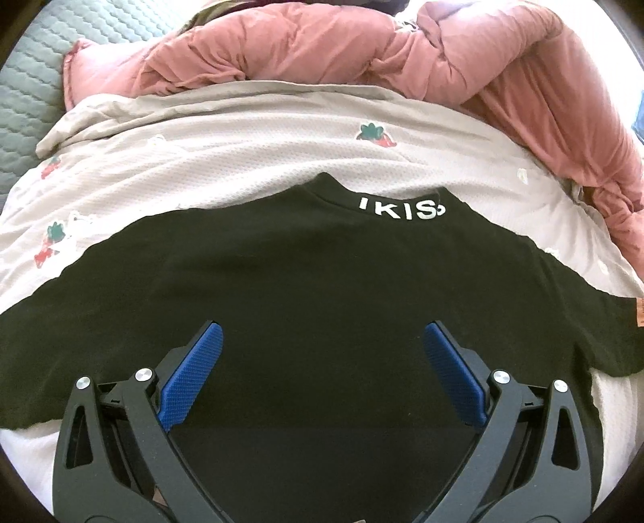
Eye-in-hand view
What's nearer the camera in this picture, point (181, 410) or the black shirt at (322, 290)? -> Point (181, 410).
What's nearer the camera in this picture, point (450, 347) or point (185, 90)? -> Point (450, 347).
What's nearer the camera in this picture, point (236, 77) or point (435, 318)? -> Point (435, 318).
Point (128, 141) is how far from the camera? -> 26.4 cm.
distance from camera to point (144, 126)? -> 29.4 cm.
